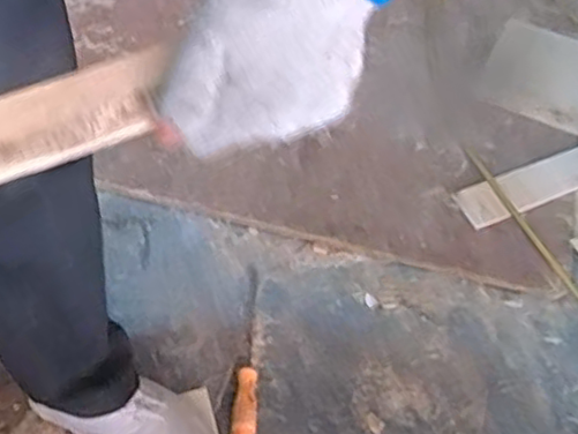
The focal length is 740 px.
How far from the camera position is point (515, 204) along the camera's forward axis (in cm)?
101.3

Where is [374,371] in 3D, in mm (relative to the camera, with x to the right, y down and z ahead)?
(101, 185, 911)

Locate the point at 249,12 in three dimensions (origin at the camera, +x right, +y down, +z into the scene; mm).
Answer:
(-20, -103, 369)

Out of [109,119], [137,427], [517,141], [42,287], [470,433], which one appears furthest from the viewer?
[517,141]

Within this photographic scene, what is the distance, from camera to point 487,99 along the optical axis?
115.7 cm

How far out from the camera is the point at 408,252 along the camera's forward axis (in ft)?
3.258

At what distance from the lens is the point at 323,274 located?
97.9cm

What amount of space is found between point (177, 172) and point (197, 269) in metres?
0.152

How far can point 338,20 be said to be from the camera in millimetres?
382

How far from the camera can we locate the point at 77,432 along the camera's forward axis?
81.0cm

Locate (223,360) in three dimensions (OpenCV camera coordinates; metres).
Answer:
(-0.081, 0.174, 0.904)

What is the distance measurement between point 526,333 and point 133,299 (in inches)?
19.27

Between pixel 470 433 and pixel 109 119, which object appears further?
pixel 470 433

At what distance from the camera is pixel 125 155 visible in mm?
1043

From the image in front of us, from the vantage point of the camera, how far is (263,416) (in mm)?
871

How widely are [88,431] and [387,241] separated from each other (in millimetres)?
447

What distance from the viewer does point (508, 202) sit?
1011mm

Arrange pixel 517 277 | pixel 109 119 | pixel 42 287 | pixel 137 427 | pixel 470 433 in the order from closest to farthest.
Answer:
pixel 109 119 → pixel 42 287 → pixel 137 427 → pixel 470 433 → pixel 517 277

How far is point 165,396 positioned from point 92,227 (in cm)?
24.3

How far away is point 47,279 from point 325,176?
0.470 meters

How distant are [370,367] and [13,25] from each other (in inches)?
23.35

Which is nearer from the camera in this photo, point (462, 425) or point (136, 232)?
point (462, 425)

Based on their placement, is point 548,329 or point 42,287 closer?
point 42,287
